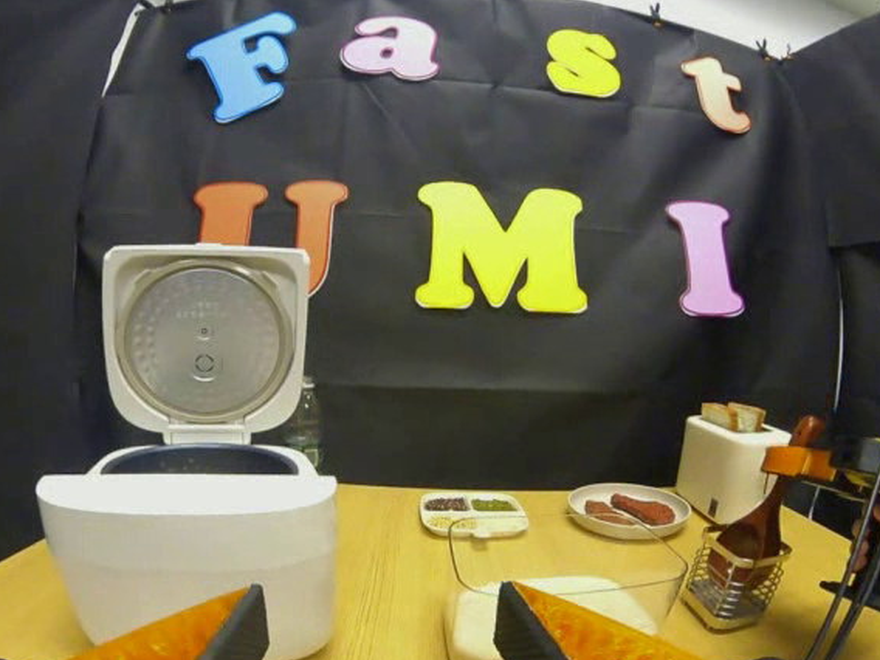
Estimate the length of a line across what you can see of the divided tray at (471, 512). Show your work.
Actual span ~ 16.0 cm
Opposite edges: (418, 514), (527, 517)
Apparent span = sqrt((527 - 418)**2 + (517 - 514)**2) = 109 px
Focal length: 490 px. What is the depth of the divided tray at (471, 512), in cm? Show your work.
Depth = focal length * actual span / apparent span = 490 * 16.0 / 109 = 71.9 cm
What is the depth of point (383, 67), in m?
0.906
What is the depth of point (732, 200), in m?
0.891
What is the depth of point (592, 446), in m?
0.937
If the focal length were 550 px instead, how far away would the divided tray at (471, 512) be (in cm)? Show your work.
Depth = focal length * actual span / apparent span = 550 * 16.0 / 109 = 80.7 cm
